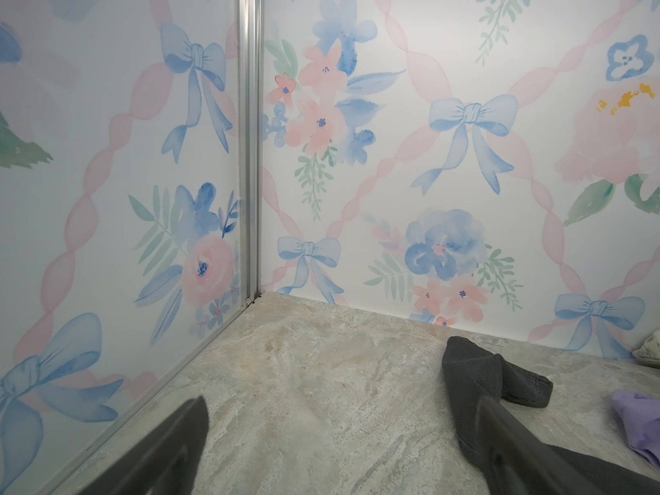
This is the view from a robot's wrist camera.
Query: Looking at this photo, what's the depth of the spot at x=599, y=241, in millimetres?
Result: 475 millimetres
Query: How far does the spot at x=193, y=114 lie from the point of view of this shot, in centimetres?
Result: 41.8 centimetres
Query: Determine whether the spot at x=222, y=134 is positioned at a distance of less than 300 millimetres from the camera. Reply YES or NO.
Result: NO
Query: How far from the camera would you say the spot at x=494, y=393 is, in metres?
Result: 0.285 metres
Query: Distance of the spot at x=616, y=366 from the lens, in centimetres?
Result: 46.1 centimetres
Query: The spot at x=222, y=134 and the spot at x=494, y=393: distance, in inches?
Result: 20.9 inches
